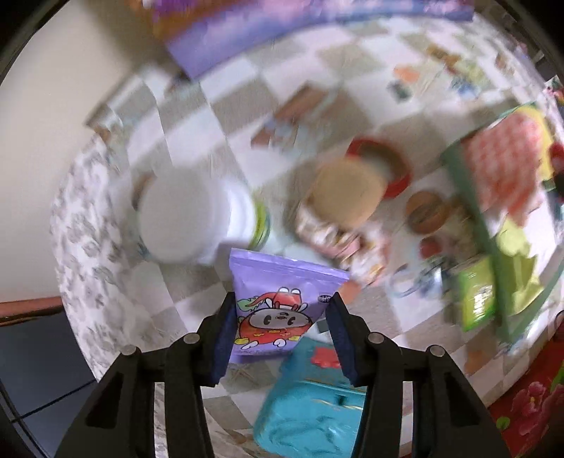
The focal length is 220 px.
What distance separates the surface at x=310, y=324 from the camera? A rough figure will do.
approx. 122 mm
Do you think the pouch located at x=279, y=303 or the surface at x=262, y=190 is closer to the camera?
the pouch located at x=279, y=303
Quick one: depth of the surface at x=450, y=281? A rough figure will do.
approx. 164 mm
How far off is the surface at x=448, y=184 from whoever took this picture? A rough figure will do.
approx. 163 mm
